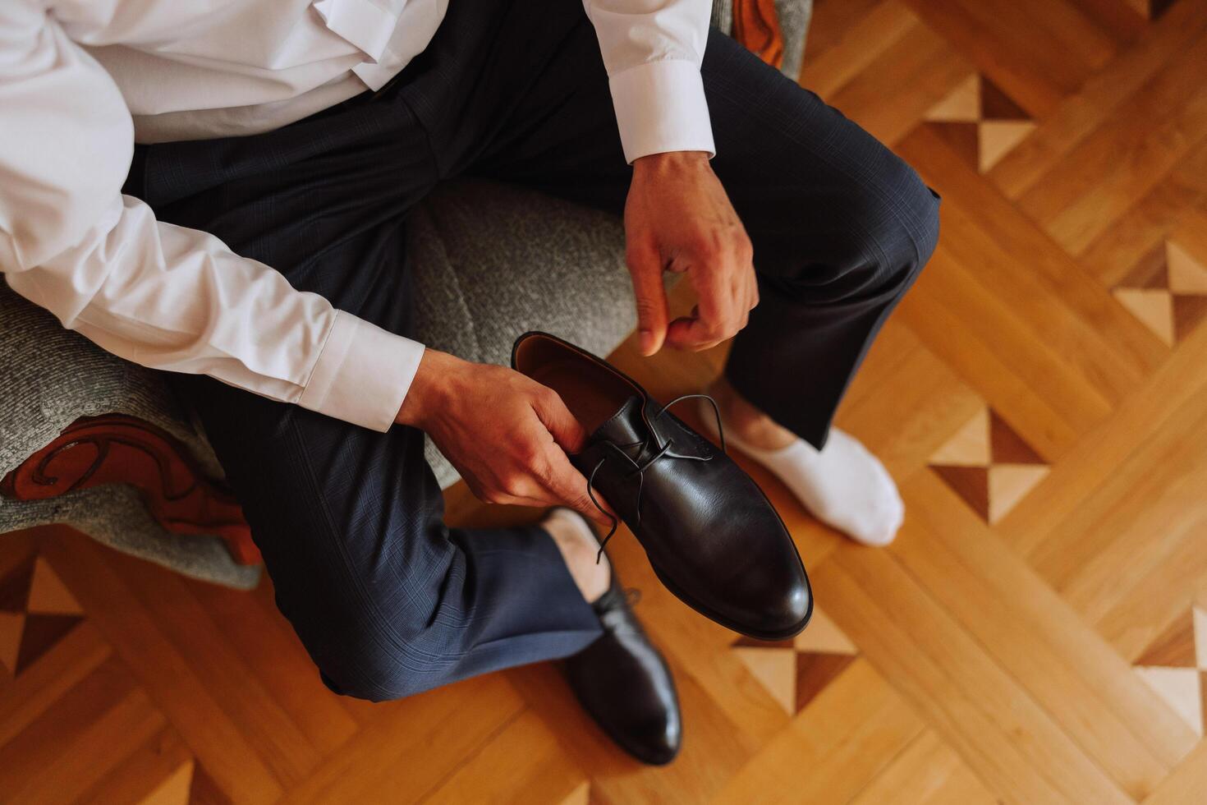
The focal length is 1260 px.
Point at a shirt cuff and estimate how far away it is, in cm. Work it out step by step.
Pixel: (362, 373)
Opposite edges: (320, 413), (402, 337)
Size in pixels = √((402 − 320)² + (413 − 337)²) = 112 px
True size ≈ 7.1 cm
Distance from the camera = focal length × true size ÷ size in pixels = 1260 × 7.1 ÷ 112 = 79.9 cm
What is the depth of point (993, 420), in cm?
116.1
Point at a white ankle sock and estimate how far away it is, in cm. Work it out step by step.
Pixel: (833, 481)
Opposite edges: (700, 409), (901, 520)
Size in pixels = √((901 − 700)² + (520 − 409)²) = 230 px
True size ≈ 20.0 cm
Distance from the camera = focal length × true size ÷ size in pixels = 1260 × 20.0 ÷ 230 = 109.6 cm
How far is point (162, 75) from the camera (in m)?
0.79
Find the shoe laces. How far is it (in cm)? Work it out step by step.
Pixel: (647, 462)
Opposite edges: (595, 563), (710, 397)
Size in pixels = √((710 − 595)² + (563 − 397)²) = 202 px
True size ≈ 13.1 cm
Distance from the camera = focal length × true size ÷ size in pixels = 1260 × 13.1 ÷ 202 = 81.7 cm
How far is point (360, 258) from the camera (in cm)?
87.4
